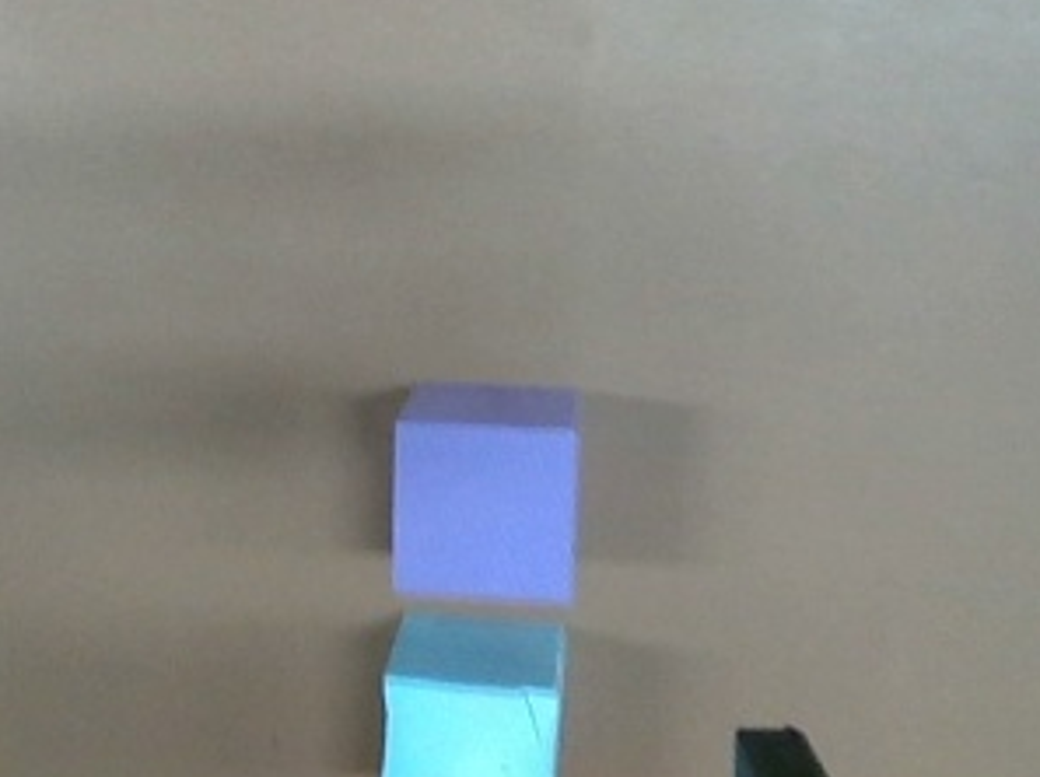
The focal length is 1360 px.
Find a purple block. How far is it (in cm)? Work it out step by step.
Pixel: (481, 449)
Opposite edges: (393, 490), (575, 497)
Apparent span = √((575 - 393)² + (497 - 490)²) = 182 px
Physical span ≈ 6.1 cm
Distance from the camera = focal length × physical span / apparent span = 1360 × 6.1 / 182 = 45.6 cm
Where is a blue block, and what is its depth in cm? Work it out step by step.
Pixel: (474, 691)
Opposite edges: (386, 728), (558, 739)
Apparent span = √((558 - 386)² + (739 - 728)²) = 172 px
Physical span ≈ 5.9 cm
Distance from the camera = focal length × physical span / apparent span = 1360 × 5.9 / 172 = 46.7 cm
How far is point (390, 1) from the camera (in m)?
0.49
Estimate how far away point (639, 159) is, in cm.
48.4
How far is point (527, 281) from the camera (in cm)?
49.8
